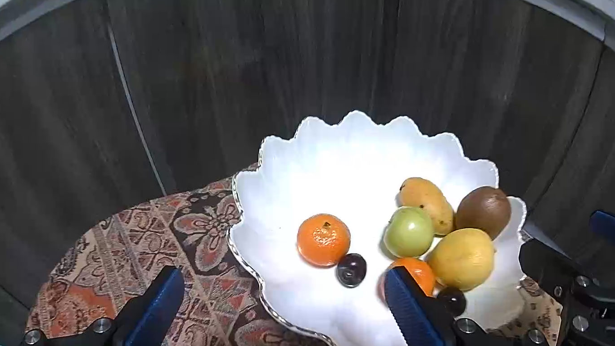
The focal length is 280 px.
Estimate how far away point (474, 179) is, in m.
0.260
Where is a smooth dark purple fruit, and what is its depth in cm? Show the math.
Location: (353, 266)
Edges: (336, 270), (366, 270)
Size in pixels = 366 − 336 = 30 px
Actual size ≈ 2.5 cm
Depth = focal length × actual size ÷ size in pixels = 280 × 2.5 ÷ 30 = 23.3 cm
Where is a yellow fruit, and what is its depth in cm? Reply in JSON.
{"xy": [461, 262], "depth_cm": 18.5}
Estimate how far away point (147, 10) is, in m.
0.241
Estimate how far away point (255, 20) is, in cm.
32.1
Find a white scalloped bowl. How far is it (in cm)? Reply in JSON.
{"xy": [348, 169], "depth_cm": 31.2}
